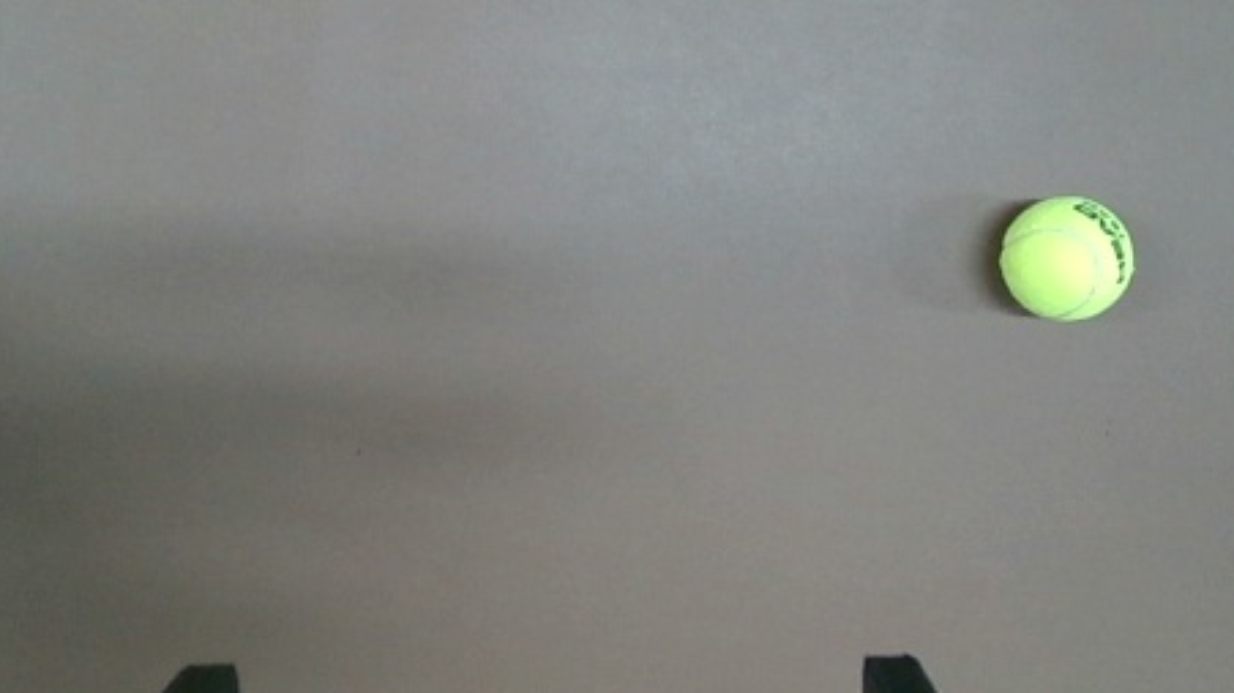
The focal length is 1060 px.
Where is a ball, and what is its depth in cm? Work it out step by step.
Position in the image: (1068, 246)
Edges: (1000, 259), (1134, 259)
Apparent size = 1134 − 1000 = 134 px
Physical size ≈ 6.7 cm
Distance = focal length × physical size ÷ apparent size = 1060 × 6.7 ÷ 134 = 53.0 cm
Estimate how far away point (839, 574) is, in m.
0.62
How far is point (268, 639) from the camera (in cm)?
60.1
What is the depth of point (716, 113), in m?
0.58
